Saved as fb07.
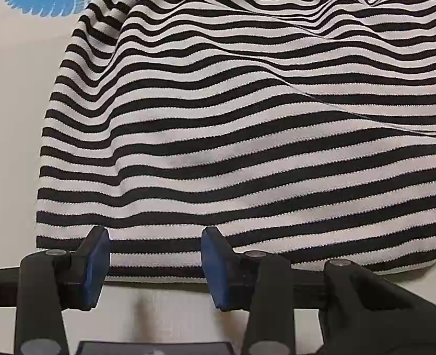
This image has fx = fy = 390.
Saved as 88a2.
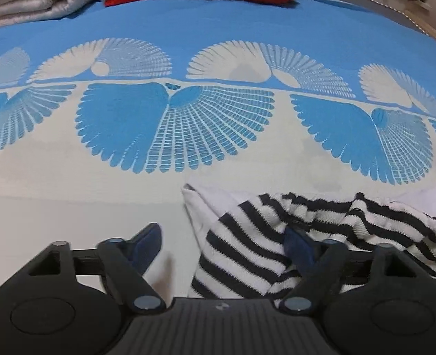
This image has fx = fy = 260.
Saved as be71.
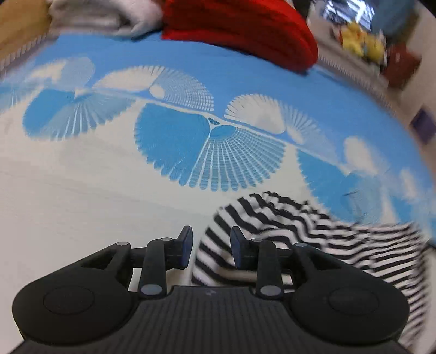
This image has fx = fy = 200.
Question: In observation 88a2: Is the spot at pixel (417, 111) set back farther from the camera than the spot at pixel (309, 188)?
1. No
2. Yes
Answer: 2.

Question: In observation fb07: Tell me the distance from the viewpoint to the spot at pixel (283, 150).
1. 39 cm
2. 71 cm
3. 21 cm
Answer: 3.

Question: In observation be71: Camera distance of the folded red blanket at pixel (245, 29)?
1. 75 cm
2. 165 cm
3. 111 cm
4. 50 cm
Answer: 4.

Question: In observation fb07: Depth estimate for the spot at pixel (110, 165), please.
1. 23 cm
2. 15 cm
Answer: 1.

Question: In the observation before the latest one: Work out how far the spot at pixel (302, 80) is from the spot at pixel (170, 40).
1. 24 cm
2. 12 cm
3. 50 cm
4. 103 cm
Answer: 1.

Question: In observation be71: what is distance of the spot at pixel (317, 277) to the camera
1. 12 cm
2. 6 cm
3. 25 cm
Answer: 2.

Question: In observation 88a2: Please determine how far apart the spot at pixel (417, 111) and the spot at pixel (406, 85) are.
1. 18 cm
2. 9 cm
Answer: 2.

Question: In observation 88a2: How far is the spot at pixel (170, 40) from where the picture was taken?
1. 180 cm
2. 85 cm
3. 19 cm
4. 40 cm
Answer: 4.

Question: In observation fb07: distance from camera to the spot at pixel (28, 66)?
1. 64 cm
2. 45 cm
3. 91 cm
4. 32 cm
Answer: 4.

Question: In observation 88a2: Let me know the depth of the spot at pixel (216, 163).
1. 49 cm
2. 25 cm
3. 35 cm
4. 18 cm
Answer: 2.

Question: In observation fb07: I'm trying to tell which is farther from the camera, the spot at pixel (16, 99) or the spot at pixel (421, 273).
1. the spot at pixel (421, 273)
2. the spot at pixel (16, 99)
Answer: 2.

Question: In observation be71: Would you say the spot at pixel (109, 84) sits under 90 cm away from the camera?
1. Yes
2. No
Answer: 1.

